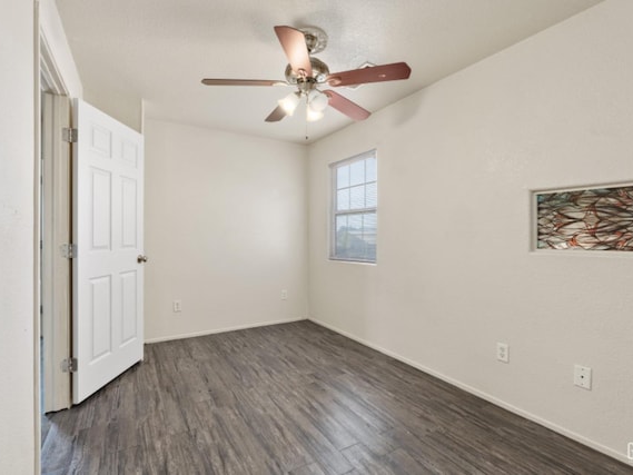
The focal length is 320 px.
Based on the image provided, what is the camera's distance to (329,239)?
13.5ft

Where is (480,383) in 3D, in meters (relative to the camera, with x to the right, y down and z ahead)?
(1.17, 1.04, 2.33)

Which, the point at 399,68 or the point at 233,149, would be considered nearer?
the point at 399,68

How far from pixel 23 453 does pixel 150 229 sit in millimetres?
2519

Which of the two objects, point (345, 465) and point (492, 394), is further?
point (492, 394)

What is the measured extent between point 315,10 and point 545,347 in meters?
2.39

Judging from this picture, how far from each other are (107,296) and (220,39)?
2.04 m

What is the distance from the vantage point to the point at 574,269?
1862 millimetres

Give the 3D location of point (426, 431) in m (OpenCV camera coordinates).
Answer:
(0.65, 1.15, 1.93)

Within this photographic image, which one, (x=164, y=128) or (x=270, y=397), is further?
(x=164, y=128)

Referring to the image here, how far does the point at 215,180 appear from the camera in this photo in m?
3.82

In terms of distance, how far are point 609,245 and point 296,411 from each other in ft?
6.84

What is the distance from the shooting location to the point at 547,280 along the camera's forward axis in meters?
1.98

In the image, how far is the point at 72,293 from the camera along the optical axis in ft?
7.21

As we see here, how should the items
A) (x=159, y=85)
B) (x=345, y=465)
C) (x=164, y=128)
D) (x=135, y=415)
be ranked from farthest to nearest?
(x=164, y=128), (x=159, y=85), (x=135, y=415), (x=345, y=465)

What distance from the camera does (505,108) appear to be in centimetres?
219

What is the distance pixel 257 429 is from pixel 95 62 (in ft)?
9.02

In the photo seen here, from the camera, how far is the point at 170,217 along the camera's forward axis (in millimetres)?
3557

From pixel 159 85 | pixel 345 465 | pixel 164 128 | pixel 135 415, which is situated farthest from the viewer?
pixel 164 128

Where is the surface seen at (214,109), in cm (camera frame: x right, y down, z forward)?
(-101, -126, 319)

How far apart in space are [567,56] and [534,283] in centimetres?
134

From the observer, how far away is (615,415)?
1702 mm

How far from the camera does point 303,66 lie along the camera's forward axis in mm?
1783
